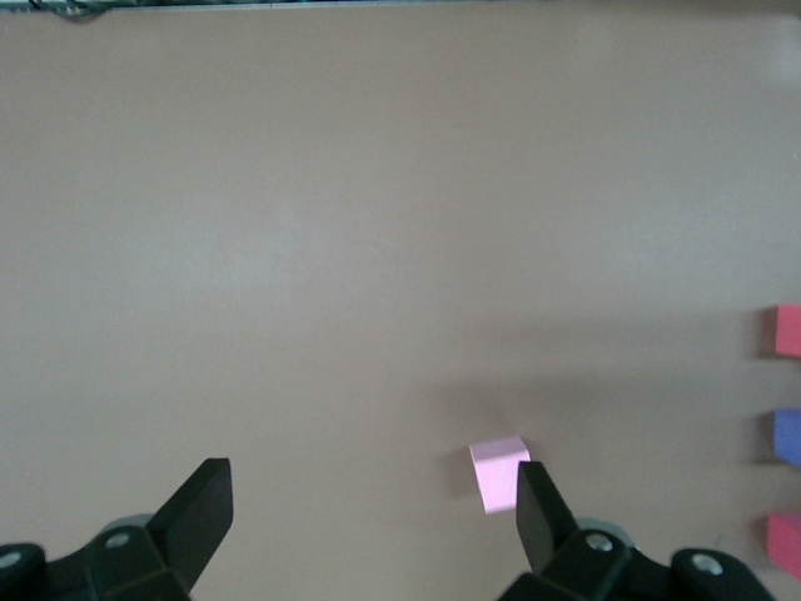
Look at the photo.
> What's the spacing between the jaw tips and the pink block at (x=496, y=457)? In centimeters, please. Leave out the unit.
43.2
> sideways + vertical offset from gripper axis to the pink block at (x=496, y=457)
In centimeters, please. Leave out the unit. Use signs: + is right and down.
(11.7, 14.9)
